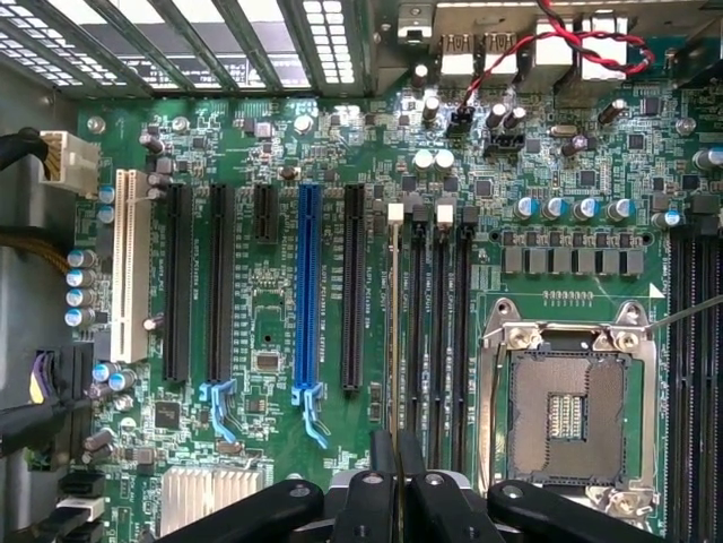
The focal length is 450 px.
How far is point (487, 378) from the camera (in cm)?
19.9
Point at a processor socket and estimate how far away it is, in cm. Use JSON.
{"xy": [565, 413], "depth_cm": 19.6}
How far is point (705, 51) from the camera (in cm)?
17.9
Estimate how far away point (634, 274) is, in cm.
19.2
